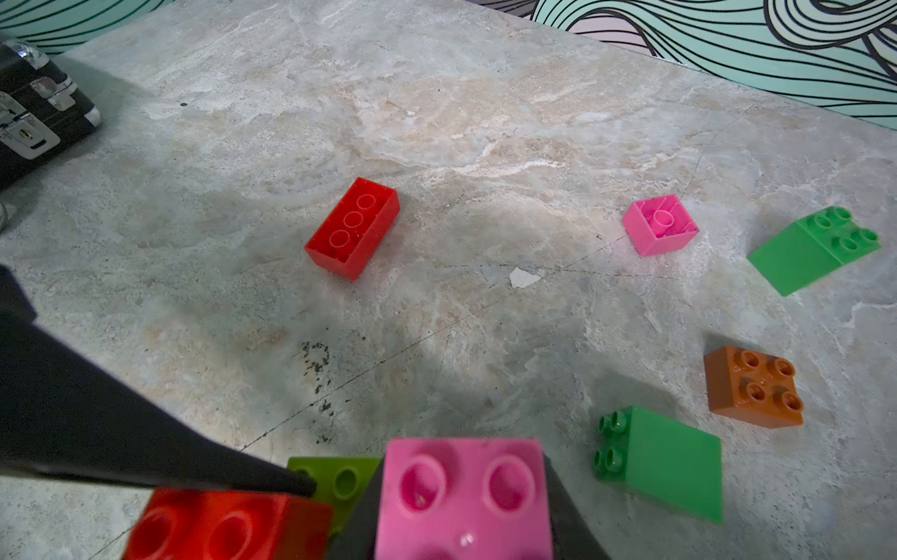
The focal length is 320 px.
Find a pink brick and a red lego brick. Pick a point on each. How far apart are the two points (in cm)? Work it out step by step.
Pink brick: pixel (465, 498), depth ≈ 5.5 cm
Red lego brick: pixel (341, 248), depth ≈ 19.8 cm
Offset across the image ≈ 9.1 cm
Depth offset = 19.8 − 5.5 = 14.3 cm
Straight-line distance = √(offset across the image² + depth offset²) = √(9.1² + 14.3²) = 16.9 cm
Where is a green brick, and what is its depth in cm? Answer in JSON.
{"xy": [823, 241], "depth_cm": 18.8}
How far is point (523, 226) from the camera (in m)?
0.24
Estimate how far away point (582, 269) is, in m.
0.22
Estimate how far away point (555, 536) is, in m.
0.06
